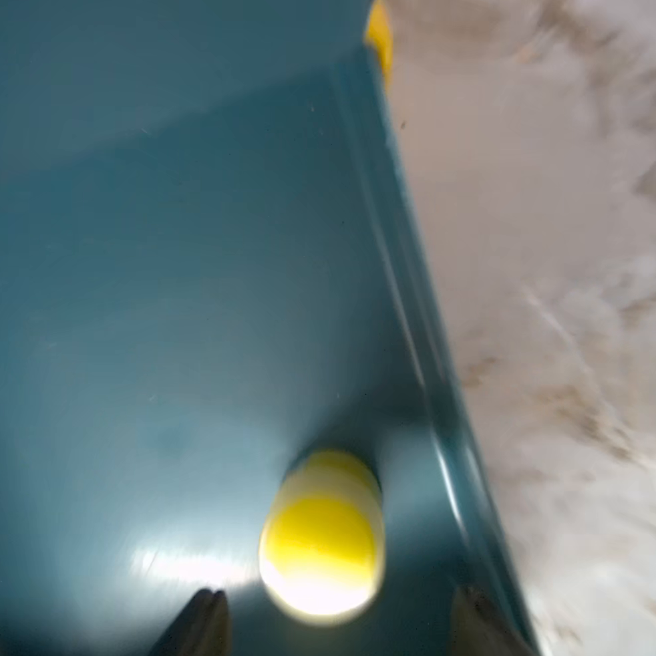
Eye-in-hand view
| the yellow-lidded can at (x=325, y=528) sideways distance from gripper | Left by 0.5 cm. |
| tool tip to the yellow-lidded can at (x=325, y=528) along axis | 2.4 cm. |
